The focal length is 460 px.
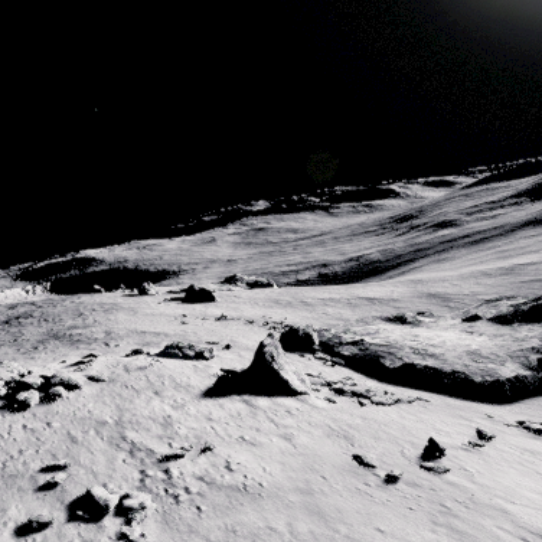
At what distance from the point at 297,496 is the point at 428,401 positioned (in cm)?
1511

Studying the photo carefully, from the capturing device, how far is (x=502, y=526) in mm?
14196

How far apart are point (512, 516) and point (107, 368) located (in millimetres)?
20029

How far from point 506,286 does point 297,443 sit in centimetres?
6059

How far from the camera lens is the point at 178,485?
49.5 feet

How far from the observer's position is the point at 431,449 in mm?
19047

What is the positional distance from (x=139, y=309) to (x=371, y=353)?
3439cm

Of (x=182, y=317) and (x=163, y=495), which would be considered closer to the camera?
(x=163, y=495)

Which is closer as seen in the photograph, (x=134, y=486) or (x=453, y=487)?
(x=134, y=486)

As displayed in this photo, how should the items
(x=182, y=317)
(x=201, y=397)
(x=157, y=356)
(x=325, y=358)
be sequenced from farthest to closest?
(x=182, y=317), (x=325, y=358), (x=157, y=356), (x=201, y=397)

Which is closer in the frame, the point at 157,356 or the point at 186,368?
the point at 186,368

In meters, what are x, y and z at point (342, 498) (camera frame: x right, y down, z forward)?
(2.23, 7.24, 15.08)

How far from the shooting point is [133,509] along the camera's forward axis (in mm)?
13540

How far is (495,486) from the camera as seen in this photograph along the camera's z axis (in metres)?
16.7

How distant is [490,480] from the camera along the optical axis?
17127mm

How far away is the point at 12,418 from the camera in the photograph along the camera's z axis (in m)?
17.9

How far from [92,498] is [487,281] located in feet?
239

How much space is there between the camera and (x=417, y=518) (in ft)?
47.0

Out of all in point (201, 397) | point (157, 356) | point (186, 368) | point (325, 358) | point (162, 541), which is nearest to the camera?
point (162, 541)

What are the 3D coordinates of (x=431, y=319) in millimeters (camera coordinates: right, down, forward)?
(17223, 5278, 50710)

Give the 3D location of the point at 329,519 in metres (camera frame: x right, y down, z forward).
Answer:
(1.68, 7.32, 13.94)

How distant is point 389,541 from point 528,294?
57.8m

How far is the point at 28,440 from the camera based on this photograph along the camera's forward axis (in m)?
16.5
